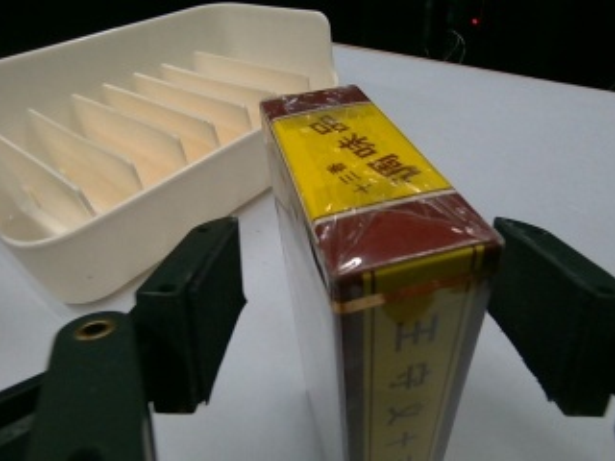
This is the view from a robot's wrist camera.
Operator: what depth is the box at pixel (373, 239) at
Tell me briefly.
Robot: Looks like 2.1 inches.
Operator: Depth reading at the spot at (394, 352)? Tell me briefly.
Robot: It's about 2.4 inches away.
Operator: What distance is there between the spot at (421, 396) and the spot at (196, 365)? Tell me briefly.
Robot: roughly 1.5 inches
